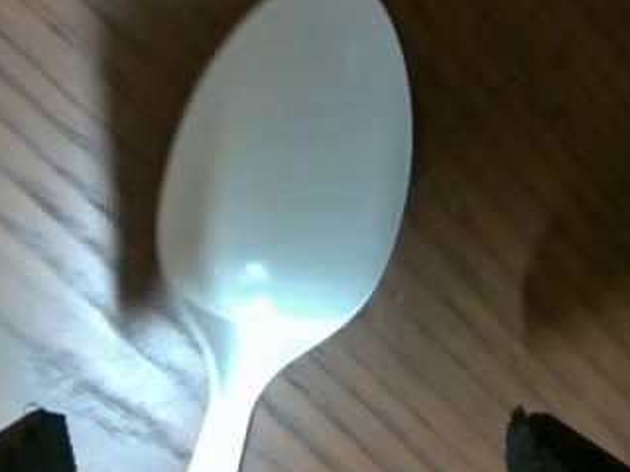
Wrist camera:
What is the Euclidean distance between the surface at (532, 329) and the surface at (581, 331)? approx 9 millimetres
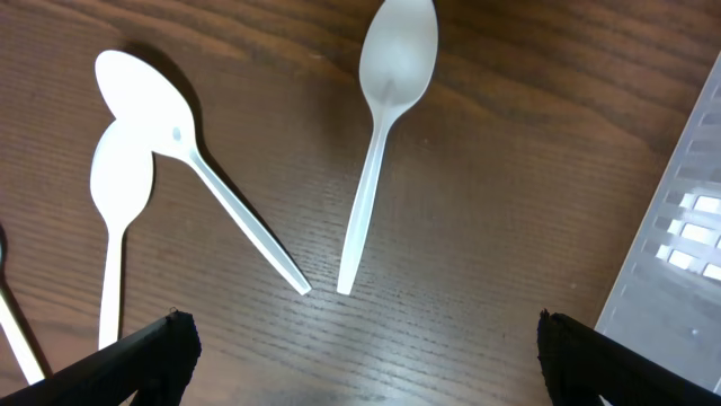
What is the Euclidean distance between the surface at (700, 300) and the surface at (577, 160)? approx 87 millimetres
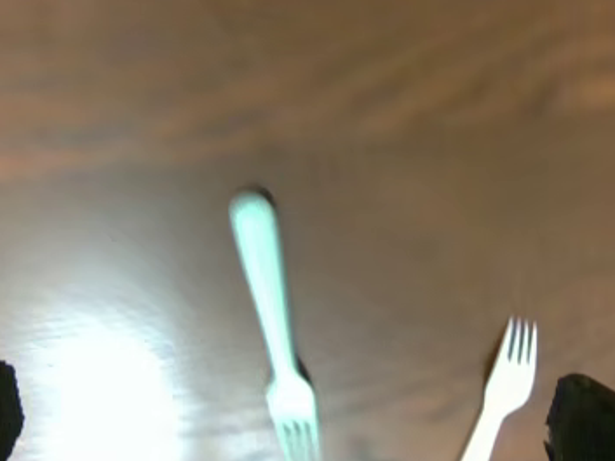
What is the Euclidean distance between the surface at (227, 416) and the surface at (476, 400)? approx 150 millimetres
